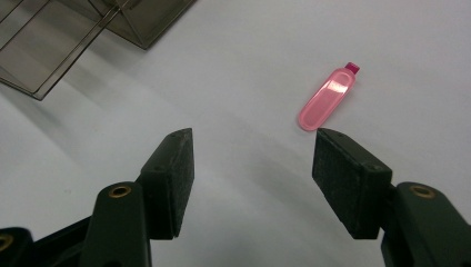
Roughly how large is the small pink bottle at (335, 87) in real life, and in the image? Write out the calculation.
Physical size ≈ 5.4 cm
Opposite edges: (302, 128), (354, 64)
Size in the image = √((354 - 302)² + (128 - 64)²) = 82 px
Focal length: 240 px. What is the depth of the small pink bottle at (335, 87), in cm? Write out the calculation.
Depth = focal length × physical size / size in the image = 240 × 5.4 / 82 = 15.8 cm
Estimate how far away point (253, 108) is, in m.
0.160
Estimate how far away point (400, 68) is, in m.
0.160
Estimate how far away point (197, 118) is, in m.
0.162
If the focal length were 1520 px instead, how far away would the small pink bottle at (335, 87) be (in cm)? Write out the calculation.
Depth = focal length × physical size / size in the image = 1520 × 5.4 / 82 = 100.1 cm
